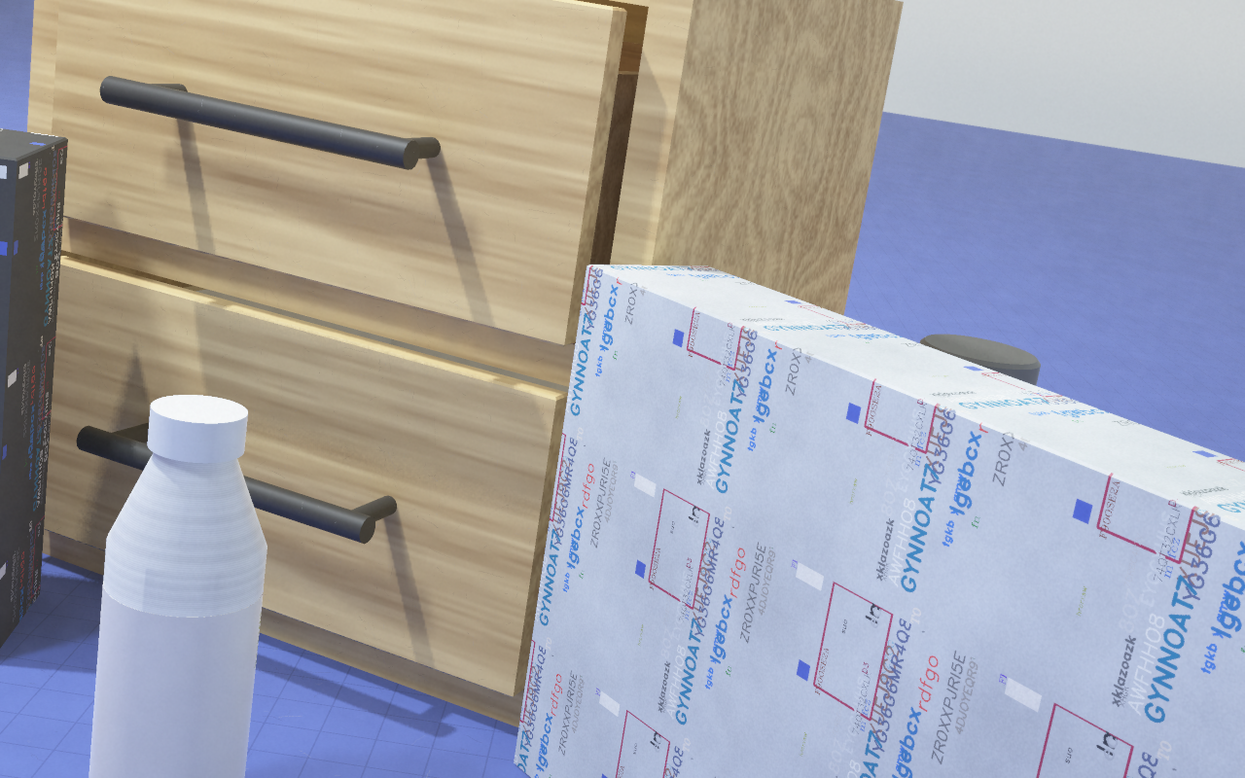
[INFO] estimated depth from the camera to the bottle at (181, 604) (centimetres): 49.3
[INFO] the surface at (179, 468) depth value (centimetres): 49.4
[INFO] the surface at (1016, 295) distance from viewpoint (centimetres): 191.2
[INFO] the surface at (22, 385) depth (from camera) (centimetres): 62.9
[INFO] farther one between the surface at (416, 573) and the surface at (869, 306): surface at (869, 306)
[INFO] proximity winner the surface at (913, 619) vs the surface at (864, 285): surface at (913, 619)
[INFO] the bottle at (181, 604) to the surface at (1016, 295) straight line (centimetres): 155.5
